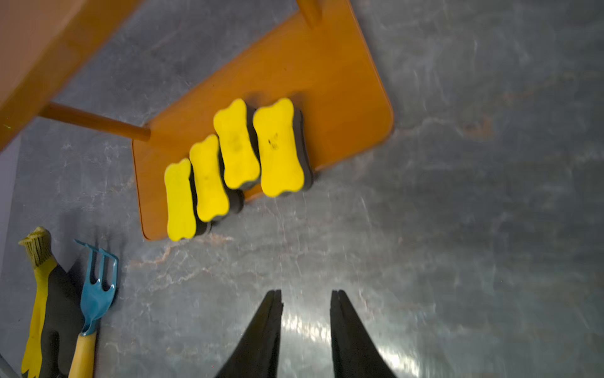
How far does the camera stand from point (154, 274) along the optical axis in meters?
0.253

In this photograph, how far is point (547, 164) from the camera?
12.8 cm

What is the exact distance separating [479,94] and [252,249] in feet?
0.696

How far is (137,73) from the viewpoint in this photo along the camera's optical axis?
301 millimetres

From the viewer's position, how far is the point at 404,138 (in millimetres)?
159

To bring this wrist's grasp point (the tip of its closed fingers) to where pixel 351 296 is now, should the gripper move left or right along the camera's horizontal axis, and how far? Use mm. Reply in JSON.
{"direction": "right", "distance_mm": 37}

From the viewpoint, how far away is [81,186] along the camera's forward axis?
0.335 metres

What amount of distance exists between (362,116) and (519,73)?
0.100 metres

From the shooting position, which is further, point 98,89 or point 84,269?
point 98,89

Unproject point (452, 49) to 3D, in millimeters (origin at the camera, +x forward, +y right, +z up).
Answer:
(152, 108, 90)

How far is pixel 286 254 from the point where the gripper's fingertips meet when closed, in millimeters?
94

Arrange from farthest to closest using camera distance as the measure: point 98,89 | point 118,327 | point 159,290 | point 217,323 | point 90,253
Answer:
point 98,89 > point 90,253 > point 118,327 > point 159,290 > point 217,323

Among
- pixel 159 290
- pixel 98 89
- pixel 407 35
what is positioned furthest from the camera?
pixel 98 89

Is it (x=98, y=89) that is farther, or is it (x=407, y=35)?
(x=98, y=89)

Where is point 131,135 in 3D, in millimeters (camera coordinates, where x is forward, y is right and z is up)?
(248, -202, 53)

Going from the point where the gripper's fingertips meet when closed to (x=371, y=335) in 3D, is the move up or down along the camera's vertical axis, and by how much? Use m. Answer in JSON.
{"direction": "down", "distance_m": 0.054}

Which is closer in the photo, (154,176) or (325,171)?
(325,171)

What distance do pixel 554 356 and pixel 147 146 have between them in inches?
15.44

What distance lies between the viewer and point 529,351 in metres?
0.125

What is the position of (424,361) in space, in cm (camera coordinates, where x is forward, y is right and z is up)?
(14.4, 8.2, -11.3)

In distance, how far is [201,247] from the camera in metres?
0.228

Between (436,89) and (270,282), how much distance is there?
0.649 feet

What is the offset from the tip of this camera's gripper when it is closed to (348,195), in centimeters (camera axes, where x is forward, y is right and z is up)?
(7.5, 3.6, 4.2)

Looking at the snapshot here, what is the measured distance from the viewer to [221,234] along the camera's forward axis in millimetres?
218

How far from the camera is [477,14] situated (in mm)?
148

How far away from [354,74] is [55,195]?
52.0cm

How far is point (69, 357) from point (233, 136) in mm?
359
